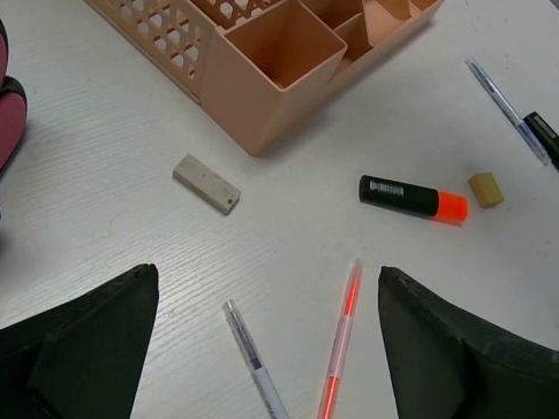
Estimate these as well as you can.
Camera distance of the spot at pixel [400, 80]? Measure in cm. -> Roughly 49.6cm from the viewpoint.
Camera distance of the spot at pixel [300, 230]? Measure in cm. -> Roughly 37.9cm from the viewpoint.
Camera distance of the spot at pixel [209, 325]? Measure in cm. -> Roughly 32.3cm from the viewpoint.
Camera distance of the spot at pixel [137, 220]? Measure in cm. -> Roughly 34.2cm from the viewpoint.
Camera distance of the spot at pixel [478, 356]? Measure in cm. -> Roughly 7.4cm from the viewpoint.
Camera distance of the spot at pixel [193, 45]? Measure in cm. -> Roughly 38.1cm from the viewpoint.
